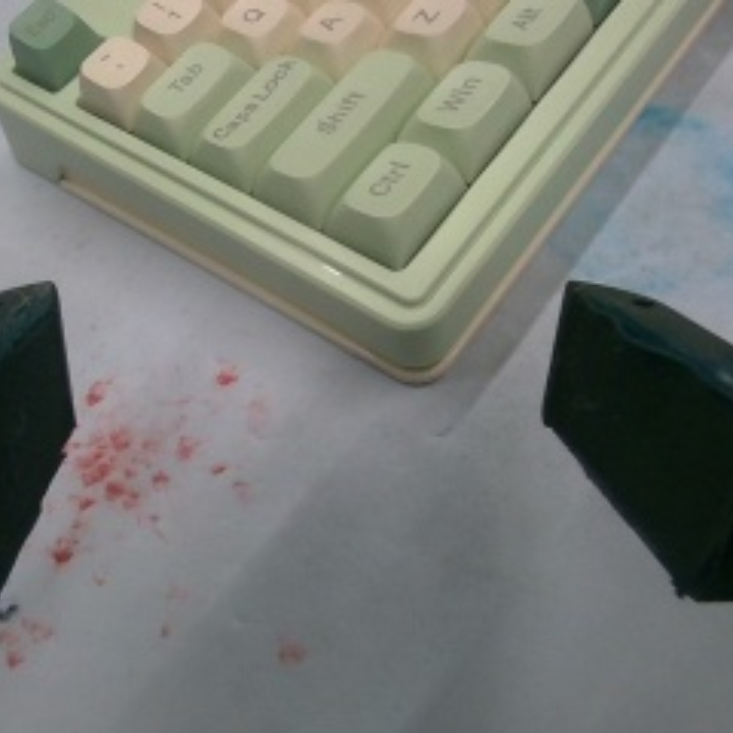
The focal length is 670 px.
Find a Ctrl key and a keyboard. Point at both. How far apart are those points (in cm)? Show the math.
Ctrl key: at (407, 190), depth: about 12.0 cm
Keyboard: at (352, 148), depth: about 12.8 cm
Difference in the image plane: about 1.4 cm
Depth difference = 12.8 - 12.0 = 0.8 cm
Total distance = sqrt(difference in the image plane^2 + depth difference^2) = sqrt(1.4^2 + 0.8^2) = 1.6 cm
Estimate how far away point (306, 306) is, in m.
0.14
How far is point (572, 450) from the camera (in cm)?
9.6
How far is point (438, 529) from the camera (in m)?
0.12
